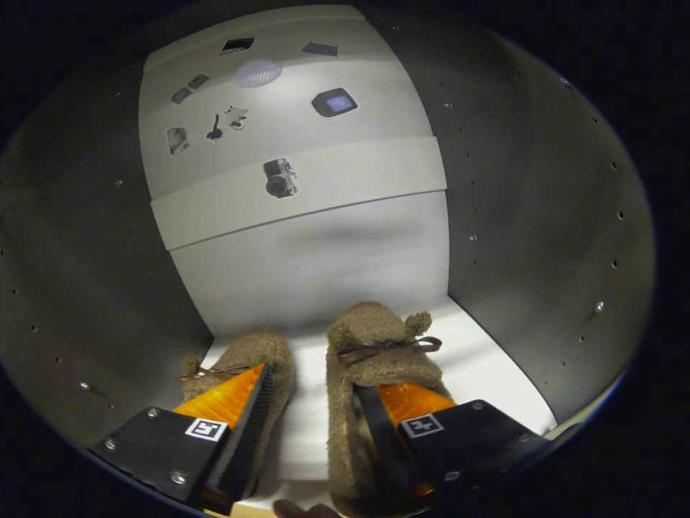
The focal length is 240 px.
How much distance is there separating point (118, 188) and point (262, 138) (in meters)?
0.165

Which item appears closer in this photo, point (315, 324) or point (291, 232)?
point (291, 232)

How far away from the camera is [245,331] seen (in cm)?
28.1

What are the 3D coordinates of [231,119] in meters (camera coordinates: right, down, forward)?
(-0.114, -0.178, 0.190)

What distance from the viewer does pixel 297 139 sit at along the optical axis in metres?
0.210

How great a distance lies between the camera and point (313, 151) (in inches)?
8.52

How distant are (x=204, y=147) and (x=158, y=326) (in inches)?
8.89

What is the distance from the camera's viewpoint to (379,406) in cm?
8.9

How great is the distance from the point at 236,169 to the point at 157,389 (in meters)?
0.269

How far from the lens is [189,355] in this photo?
0.207 meters

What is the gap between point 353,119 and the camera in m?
0.210

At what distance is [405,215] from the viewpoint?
252 mm

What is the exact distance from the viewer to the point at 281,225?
0.237 metres

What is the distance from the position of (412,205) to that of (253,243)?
180 millimetres

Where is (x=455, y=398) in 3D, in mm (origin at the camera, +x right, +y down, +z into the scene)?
(101, 133, 152)

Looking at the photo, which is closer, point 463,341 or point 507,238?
point 507,238

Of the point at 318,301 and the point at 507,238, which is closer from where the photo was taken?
the point at 507,238
